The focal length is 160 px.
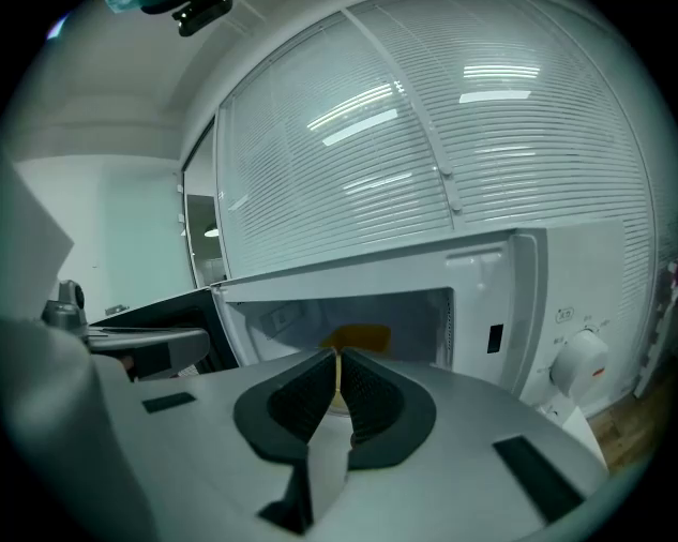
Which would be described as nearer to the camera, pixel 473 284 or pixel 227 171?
pixel 473 284

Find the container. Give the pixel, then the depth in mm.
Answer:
(361, 336), 307 mm

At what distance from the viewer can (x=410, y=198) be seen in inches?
15.95

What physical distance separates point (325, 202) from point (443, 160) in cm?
38.7

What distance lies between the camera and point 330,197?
0.52 metres

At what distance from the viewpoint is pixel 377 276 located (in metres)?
0.11

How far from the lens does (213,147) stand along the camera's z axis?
30.92 inches

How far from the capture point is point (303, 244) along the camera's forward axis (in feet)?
1.98

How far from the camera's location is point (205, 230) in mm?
1517

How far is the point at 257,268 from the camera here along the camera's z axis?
29.80 inches

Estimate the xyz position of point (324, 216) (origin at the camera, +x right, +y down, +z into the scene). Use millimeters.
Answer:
(-52, -188, 541)

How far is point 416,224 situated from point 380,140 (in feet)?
0.93

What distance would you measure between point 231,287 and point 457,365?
25.9 cm

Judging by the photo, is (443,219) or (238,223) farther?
(238,223)

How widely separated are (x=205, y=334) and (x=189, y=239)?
6.318ft

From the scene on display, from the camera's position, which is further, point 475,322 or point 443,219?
point 443,219

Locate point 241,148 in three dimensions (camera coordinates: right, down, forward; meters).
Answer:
(-0.552, -0.693, 0.692)

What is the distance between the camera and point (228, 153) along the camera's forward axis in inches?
29.63
